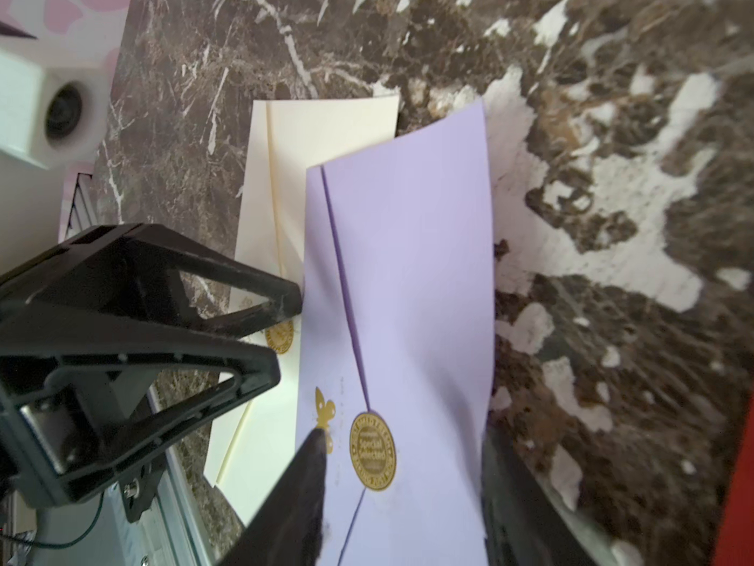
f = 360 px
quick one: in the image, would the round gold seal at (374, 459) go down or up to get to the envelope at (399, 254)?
up
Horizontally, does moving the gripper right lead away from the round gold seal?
Yes.
